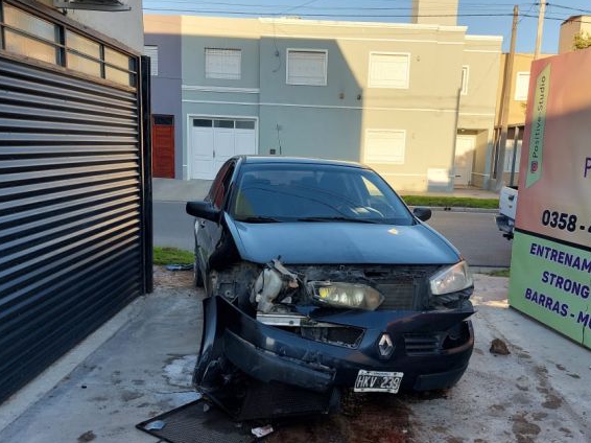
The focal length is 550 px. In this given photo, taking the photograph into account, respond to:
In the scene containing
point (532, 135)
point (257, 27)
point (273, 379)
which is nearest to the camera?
point (273, 379)

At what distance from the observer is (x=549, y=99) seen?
572cm

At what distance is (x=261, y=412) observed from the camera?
11.1 feet

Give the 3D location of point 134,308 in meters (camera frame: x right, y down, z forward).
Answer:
(-1.74, 0.95, 6.04)

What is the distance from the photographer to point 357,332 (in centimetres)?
328

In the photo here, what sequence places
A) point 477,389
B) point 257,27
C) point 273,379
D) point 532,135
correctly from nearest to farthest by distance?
point 273,379 → point 477,389 → point 532,135 → point 257,27

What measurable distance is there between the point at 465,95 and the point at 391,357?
2352cm

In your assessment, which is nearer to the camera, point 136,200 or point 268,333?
point 268,333

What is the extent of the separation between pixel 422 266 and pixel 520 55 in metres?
24.8

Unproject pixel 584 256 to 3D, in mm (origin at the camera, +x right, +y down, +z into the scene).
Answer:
(2743, 332, 5130)

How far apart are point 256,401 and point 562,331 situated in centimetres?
355

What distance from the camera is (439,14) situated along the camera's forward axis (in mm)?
23279

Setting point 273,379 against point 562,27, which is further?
point 562,27

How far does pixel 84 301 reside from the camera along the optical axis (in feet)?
16.2

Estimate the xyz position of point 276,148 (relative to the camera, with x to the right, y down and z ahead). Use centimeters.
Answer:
(-75, -286, 2202)

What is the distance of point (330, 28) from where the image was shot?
71.0 ft

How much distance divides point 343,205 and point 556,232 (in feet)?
8.09

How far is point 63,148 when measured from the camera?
4.57m

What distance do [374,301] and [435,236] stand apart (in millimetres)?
1024

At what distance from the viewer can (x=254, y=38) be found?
22055 mm

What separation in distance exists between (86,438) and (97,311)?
2053 mm

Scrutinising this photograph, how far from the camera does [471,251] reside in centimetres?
1033

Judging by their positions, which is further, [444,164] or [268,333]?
[444,164]
